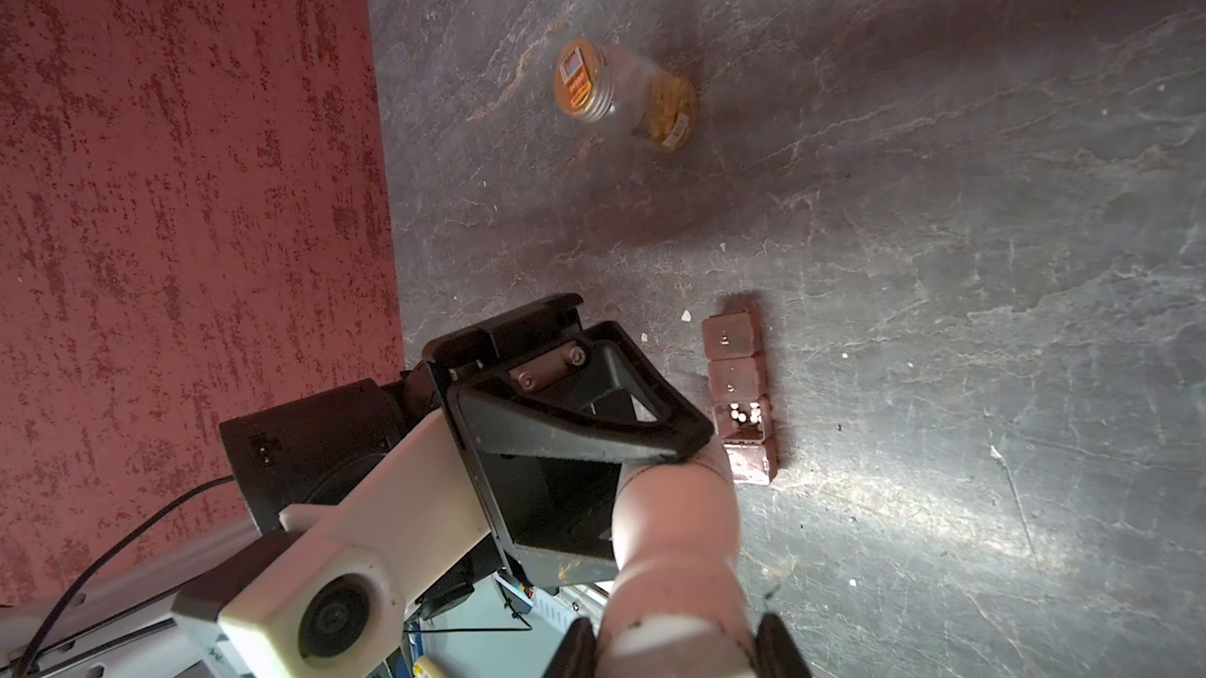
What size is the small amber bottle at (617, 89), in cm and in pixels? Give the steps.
Real size ≈ 9.8 cm
Edge pixels: (556, 65), (694, 119)
Size in the image = √((694 − 556)² + (119 − 65)²) = 148 px
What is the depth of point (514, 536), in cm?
17.4
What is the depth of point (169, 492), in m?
0.575
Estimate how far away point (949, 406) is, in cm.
27.4
